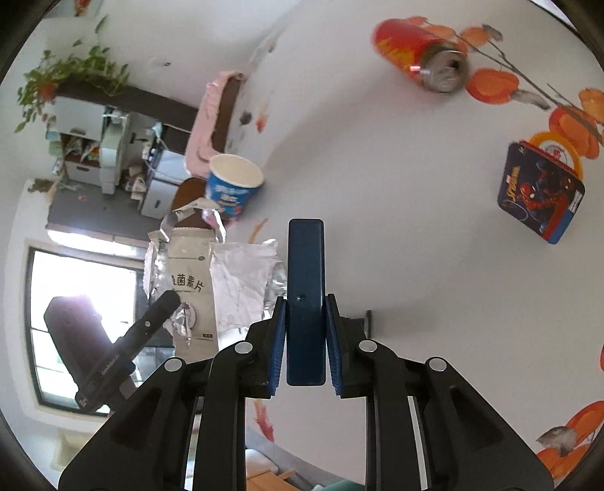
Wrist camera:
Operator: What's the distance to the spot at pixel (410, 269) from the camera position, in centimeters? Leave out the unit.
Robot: 18.2
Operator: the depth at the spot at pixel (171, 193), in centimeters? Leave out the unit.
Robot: 131.9
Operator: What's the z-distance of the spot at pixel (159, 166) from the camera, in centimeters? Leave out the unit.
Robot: 102.4
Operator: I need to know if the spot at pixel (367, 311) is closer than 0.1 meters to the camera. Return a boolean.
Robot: false
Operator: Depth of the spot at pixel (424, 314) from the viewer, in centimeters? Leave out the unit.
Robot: 16.6
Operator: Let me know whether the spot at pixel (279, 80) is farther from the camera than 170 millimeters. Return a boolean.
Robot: true
